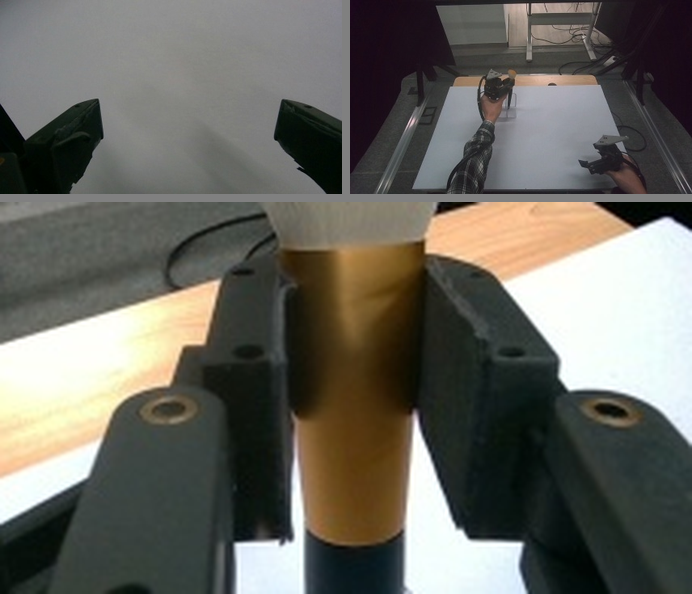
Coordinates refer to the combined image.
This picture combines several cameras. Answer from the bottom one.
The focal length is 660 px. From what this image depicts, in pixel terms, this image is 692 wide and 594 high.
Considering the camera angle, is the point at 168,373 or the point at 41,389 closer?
the point at 41,389

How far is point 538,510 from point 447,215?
0.448 metres

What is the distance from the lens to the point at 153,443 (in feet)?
0.237

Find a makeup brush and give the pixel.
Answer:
(350, 376)

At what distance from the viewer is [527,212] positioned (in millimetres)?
525

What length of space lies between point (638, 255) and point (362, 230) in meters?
0.422

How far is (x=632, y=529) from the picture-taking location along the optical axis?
0.064 m

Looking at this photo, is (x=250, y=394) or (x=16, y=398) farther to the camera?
(x=16, y=398)

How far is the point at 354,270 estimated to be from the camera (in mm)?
101

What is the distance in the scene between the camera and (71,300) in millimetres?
1306

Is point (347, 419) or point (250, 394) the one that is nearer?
point (250, 394)

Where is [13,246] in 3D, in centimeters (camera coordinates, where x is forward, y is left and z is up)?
(139.4, 72.7, 33.2)

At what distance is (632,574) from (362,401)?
0.052 m

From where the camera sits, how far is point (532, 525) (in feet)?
0.292

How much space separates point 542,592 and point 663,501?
24 millimetres

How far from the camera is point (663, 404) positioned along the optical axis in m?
0.363

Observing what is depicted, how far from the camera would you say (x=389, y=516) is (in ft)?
0.361

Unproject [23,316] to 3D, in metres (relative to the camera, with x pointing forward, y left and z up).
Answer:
(1.250, 0.631, 0.160)
